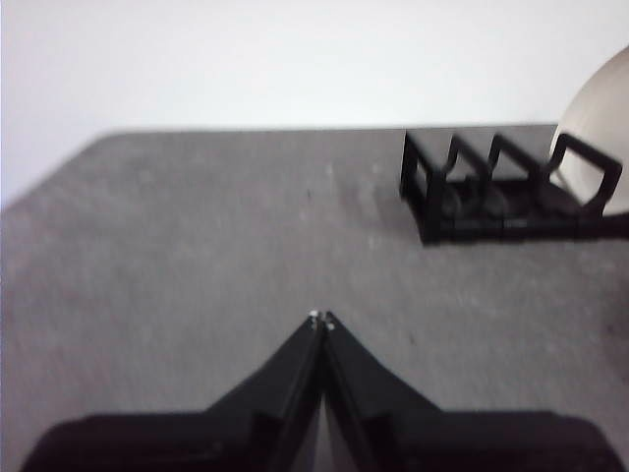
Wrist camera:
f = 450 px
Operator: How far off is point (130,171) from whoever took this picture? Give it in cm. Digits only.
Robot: 57.9
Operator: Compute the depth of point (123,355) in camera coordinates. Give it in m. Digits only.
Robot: 0.303
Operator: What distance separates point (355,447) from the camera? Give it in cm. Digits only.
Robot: 8.0
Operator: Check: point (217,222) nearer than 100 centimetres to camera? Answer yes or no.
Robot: Yes.
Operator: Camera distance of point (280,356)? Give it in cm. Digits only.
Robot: 10.2
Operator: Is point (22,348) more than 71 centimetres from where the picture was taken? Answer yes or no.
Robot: No.
